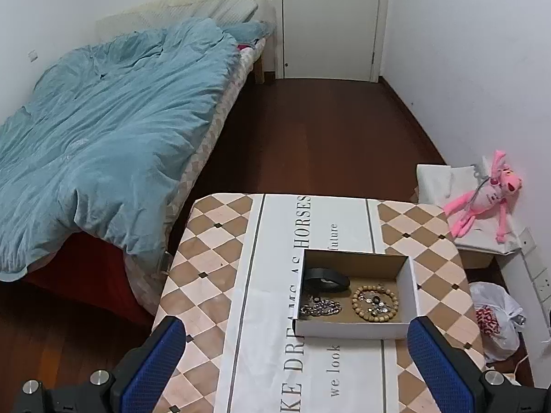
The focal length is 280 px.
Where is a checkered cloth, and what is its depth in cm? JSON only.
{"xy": [199, 287], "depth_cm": 47.6}
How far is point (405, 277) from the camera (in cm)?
44.0
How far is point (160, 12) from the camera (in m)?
1.53
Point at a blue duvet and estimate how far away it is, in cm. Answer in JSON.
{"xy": [99, 146], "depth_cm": 48.3}
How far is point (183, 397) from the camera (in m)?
0.35
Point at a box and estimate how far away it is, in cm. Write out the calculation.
Pixel: (393, 272)
Edges: (354, 338), (360, 252)
Apparent size = √((360 − 354)² + (338 − 252)²) = 86 px
Actual size ≈ 13.6 cm
Distance from the camera = focal length × actual size ÷ apparent size = 280 × 13.6 ÷ 86 = 44.3 cm
